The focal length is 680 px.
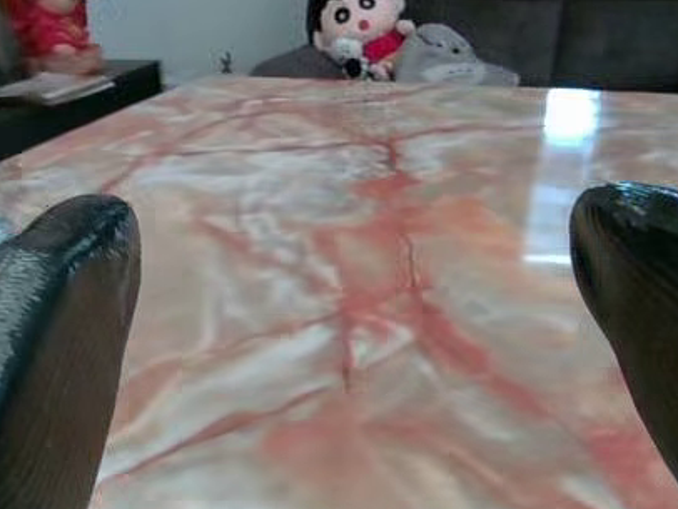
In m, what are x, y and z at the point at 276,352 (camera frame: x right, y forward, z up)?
(-0.030, 0.318, -0.047)

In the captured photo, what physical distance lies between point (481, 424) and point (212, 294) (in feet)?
0.539

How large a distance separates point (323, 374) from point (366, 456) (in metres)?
0.054

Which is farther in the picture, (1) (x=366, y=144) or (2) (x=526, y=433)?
(1) (x=366, y=144)

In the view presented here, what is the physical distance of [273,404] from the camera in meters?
0.284

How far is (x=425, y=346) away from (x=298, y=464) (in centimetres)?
9.7

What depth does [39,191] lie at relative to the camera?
526mm

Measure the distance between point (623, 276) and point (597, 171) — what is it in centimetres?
49.7

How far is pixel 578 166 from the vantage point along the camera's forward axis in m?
0.562

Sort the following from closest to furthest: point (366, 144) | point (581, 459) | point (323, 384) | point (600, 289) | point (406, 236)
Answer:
point (600, 289) → point (581, 459) → point (323, 384) → point (406, 236) → point (366, 144)

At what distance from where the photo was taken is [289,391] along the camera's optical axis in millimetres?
293

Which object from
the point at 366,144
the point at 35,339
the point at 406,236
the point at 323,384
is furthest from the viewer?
the point at 366,144

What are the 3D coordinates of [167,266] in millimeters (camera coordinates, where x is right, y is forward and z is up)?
(-104, 401, -7)

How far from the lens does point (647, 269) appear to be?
0.085m

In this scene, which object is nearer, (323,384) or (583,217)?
(583,217)

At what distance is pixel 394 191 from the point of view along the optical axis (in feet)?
1.681

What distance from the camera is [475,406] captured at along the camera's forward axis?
0.936 feet

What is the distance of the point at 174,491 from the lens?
9.44 inches

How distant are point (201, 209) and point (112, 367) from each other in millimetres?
406

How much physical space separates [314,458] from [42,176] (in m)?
0.417

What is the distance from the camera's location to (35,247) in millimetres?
72

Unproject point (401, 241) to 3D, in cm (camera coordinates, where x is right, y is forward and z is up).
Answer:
(3.9, 43.1, 0.8)

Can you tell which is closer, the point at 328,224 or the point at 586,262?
the point at 586,262
